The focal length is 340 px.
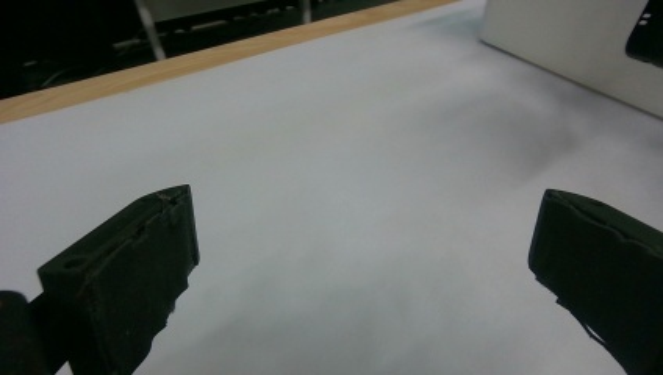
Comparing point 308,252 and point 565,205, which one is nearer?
point 565,205

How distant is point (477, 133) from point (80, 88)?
0.421 meters

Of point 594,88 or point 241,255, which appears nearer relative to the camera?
point 241,255

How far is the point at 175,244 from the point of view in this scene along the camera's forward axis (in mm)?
78

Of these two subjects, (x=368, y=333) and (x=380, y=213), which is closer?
(x=368, y=333)

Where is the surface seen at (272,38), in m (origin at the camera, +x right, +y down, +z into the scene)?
(-0.083, -0.210, 0.476)

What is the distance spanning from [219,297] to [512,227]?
0.185 m

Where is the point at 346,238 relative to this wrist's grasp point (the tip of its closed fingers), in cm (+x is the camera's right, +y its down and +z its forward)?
(0.0, 2.4, 10.0)

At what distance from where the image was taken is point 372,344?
0.169 m

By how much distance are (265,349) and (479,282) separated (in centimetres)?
12.2

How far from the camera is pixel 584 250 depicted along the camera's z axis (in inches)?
2.93

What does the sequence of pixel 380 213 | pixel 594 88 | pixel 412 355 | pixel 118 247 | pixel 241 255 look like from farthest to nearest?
1. pixel 594 88
2. pixel 380 213
3. pixel 241 255
4. pixel 412 355
5. pixel 118 247

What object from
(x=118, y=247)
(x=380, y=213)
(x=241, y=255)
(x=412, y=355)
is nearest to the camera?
(x=118, y=247)

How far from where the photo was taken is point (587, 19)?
0.311 m

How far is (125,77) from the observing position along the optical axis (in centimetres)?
39.6

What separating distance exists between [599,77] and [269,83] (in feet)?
1.054

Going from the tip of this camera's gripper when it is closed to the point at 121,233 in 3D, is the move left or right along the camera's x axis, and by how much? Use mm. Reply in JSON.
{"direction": "left", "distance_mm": 50}

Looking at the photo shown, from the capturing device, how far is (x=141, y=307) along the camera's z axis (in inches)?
2.65

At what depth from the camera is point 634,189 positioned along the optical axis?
0.797ft

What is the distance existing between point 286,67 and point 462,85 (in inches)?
7.29

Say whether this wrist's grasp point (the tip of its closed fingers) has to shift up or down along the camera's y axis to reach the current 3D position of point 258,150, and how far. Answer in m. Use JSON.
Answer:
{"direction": "up", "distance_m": 0.037}

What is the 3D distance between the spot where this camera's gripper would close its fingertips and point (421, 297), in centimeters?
9.8

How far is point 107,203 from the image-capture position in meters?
0.233

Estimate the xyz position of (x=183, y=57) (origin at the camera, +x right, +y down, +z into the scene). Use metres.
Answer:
(-0.191, -0.169, 0.437)

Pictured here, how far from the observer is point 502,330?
174mm

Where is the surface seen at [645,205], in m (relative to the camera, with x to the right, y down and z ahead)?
(0.217, 0.012, 0.233)
